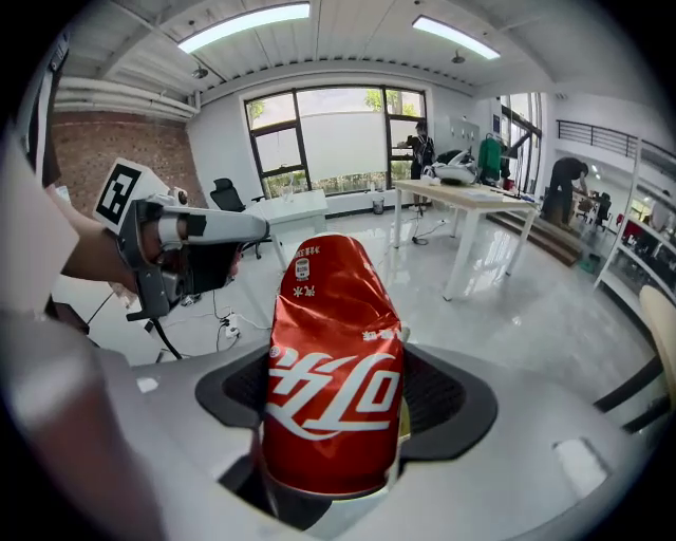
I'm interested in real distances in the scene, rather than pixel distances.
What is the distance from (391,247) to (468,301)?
3.318ft

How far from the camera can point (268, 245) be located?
2.21m

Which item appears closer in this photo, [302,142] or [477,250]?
[477,250]

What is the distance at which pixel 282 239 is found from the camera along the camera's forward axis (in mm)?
2308

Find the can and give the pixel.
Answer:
(333, 385)

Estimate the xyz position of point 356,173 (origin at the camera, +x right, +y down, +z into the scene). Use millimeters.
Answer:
(271, -1838, 2910)

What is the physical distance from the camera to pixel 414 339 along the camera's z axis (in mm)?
865

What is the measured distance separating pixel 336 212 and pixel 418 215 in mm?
1551

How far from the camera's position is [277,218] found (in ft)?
2.11

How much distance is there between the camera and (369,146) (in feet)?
8.65

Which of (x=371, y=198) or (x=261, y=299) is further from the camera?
(x=371, y=198)

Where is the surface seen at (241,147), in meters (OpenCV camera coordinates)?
(-1.768, -2.062, 2.104)

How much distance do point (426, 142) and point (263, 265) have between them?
10.512 ft

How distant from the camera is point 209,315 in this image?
44.55 inches

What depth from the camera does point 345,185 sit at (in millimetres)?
3027

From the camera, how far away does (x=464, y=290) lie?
1.12m

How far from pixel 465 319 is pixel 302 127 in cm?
354.2

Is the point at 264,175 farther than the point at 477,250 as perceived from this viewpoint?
Yes
